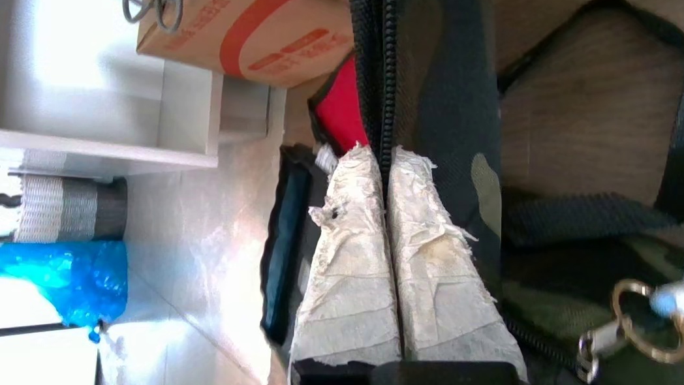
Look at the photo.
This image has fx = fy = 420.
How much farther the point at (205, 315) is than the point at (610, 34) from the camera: 63.9 centimetres.
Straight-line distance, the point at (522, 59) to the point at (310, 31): 21.7 centimetres.
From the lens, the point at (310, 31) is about 45.2 centimetres away.
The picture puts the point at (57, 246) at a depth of 168.1 centimetres.
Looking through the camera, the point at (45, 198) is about 160.9 centimetres away.
